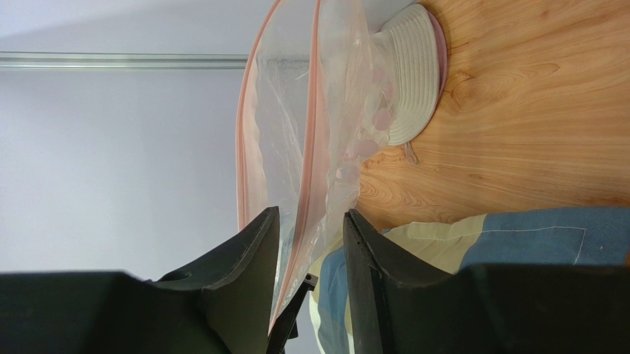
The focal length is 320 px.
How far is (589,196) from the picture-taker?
26.4 cm

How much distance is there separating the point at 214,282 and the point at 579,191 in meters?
0.326

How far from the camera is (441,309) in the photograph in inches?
1.68

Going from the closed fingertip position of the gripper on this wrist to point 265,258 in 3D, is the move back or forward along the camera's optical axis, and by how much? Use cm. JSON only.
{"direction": "back", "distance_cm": 4.3}

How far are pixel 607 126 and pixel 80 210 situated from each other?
0.969 m

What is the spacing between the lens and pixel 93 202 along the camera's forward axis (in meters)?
0.779

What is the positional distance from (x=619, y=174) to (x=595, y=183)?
19 millimetres

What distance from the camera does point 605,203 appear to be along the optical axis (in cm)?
25.2

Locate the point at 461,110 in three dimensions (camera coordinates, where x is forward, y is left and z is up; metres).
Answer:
(0.413, -0.197, 0.085)

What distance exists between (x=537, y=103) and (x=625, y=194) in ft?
0.358

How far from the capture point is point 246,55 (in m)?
0.782

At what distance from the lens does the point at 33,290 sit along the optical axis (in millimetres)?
33

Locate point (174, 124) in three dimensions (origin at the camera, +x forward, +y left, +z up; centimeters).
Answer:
(79.6, 34.3, 12.9)

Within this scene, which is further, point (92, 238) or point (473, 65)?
point (92, 238)

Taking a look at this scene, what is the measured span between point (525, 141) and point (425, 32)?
0.206 metres

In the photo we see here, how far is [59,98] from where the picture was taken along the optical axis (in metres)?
0.735

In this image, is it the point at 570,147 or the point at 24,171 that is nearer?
the point at 570,147

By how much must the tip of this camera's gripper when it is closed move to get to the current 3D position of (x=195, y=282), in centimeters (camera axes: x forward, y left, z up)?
(-8.5, 2.3, -0.5)

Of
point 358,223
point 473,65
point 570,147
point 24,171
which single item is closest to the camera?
point 358,223

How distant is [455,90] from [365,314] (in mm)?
409

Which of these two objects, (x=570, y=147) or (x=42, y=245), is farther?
(x=42, y=245)

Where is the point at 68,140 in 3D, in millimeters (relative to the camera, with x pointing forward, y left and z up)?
(749, 578, 84)

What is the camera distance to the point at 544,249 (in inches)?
8.55

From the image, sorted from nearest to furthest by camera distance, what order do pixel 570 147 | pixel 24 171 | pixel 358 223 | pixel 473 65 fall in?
pixel 358 223 < pixel 570 147 < pixel 473 65 < pixel 24 171

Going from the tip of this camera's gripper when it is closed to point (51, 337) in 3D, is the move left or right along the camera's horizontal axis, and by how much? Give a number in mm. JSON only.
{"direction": "left", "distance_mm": 25}

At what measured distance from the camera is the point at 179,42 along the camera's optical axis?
670 millimetres

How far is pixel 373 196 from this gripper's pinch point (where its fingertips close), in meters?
0.591
